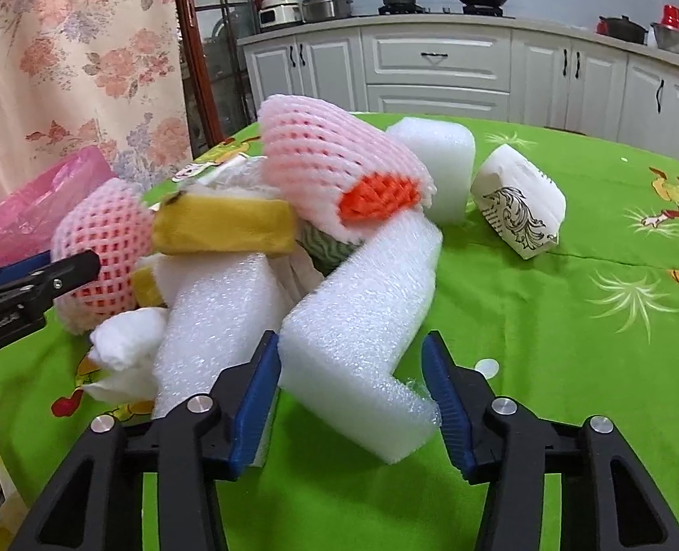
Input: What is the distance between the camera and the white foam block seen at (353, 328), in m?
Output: Approximately 0.117 m.
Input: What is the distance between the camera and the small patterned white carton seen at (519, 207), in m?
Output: Approximately 0.187 m.
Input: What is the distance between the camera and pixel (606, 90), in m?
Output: Approximately 1.030 m.
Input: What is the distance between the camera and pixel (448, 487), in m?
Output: Approximately 0.113 m.
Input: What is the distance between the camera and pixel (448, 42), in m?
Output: Approximately 1.255 m.
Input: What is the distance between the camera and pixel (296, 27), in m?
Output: Approximately 1.469 m.
